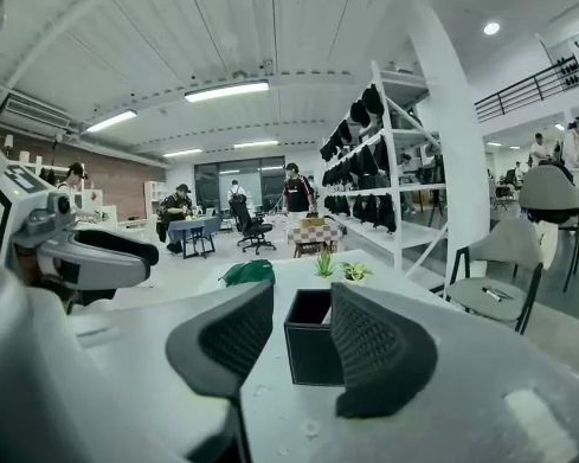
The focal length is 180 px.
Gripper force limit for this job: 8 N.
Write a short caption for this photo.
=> A robot gripper reaches over a white table in a busy, bright workshop.
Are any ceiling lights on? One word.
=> Yes
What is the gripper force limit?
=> 8 N
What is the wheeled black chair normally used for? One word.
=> Sitting
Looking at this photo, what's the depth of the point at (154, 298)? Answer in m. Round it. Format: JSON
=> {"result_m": 1.8}
